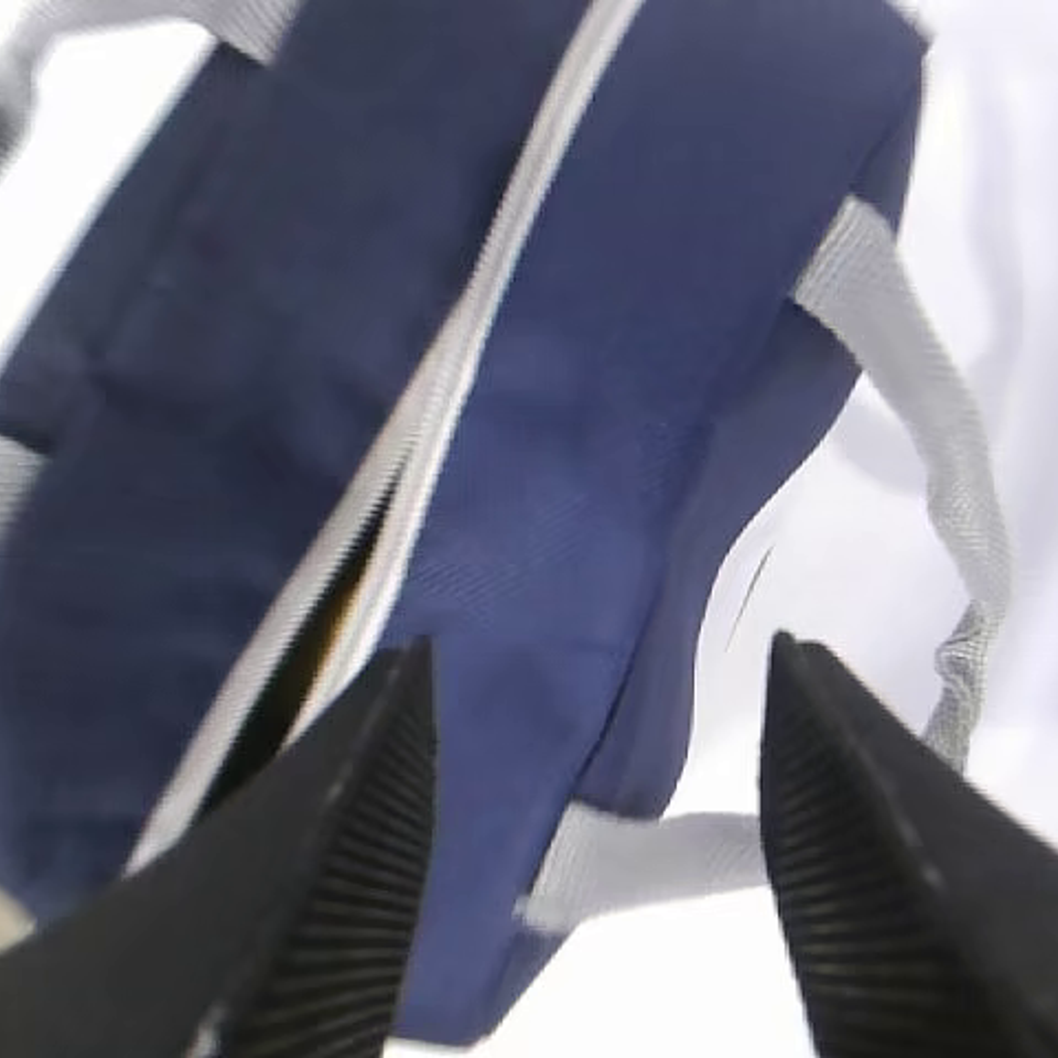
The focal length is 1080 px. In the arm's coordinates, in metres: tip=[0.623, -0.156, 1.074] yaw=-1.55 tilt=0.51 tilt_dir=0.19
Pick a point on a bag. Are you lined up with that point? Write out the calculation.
Bag: at (596, 225)
Going straight down, the gripper lands at: (622, 668)
Offset right in the picture ≈ -0.004 m
Offset up in the picture ≈ 0.075 m
Picture right, in the arm's axes = (cos(yaw), sin(yaw)) = (cos(-1.55), sin(-1.55)) = (0.021, -1.000)
Picture up, in the arm's axes = (-sin(yaw), cos(yaw)) = (1.000, 0.021)
Move = offset right × picture right + offset up × picture up = -0.004 × (0.021, -1.000) + 0.075 × (1.000, 0.021) = (0.075, 0.006) m
Target = tip + move = (0.623, -0.156) + (0.075, 0.006) = (0.698, -0.150) m
Length of the move = √(0.075² + 0.006²) = 0.075 m
Lined up (within 0.02 m)? 0.075 ≥ 0.02, so no
